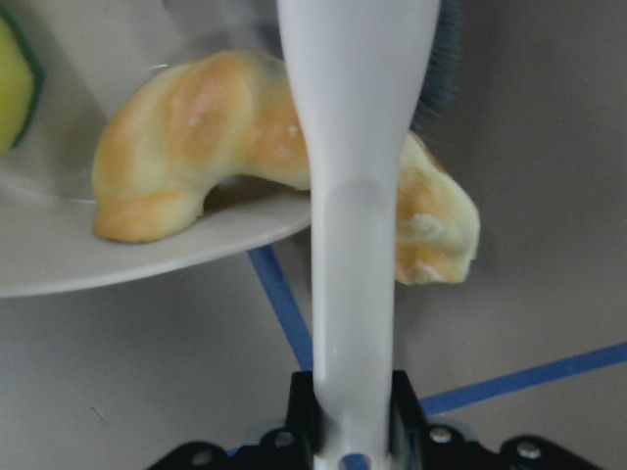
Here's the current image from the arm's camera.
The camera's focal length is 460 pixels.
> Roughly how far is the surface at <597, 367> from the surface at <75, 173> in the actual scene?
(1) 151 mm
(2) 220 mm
2
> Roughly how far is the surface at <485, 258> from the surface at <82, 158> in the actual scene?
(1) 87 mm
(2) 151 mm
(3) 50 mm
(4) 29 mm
2
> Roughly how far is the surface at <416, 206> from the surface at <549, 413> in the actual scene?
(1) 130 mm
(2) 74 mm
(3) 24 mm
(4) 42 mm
1
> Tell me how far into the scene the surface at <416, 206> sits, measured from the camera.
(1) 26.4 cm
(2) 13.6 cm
2
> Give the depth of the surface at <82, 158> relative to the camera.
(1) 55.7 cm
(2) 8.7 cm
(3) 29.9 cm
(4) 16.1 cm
4
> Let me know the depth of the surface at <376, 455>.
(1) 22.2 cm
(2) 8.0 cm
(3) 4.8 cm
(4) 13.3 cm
4
